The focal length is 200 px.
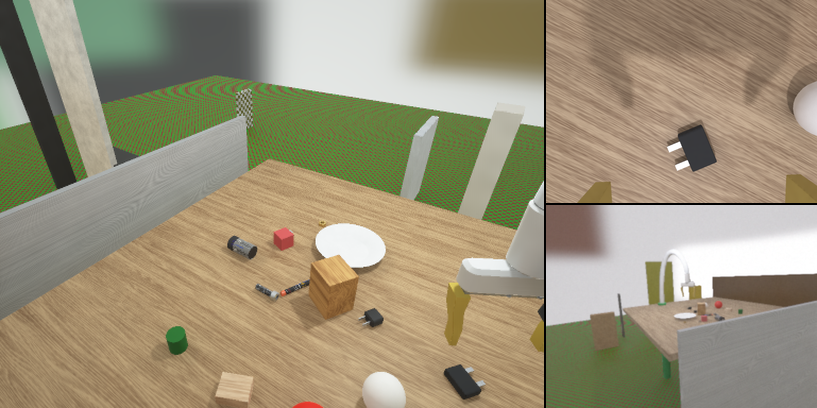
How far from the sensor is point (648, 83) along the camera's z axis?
0.214m

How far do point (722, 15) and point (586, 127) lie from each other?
19.1cm

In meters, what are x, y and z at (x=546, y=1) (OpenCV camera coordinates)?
(-0.141, -0.105, 0.205)

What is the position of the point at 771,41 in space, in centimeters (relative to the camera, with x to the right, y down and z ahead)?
(9.8, -6.6, 21.5)

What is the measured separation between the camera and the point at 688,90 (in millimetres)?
216

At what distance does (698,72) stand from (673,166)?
0.109 m

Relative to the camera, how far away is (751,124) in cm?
22.1

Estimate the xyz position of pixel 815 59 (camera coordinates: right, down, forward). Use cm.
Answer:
(14.8, -4.7, 21.8)

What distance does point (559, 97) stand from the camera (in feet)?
0.696

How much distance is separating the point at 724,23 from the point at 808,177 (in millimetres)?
200

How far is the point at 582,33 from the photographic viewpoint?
8.20 inches

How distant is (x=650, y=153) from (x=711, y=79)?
10.6 cm

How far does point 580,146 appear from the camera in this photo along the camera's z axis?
0.711ft

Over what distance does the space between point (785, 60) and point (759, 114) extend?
66 mm

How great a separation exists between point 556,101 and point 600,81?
5.2 centimetres

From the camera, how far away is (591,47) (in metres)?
0.210

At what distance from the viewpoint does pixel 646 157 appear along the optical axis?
0.220m

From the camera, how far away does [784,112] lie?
22.1 cm
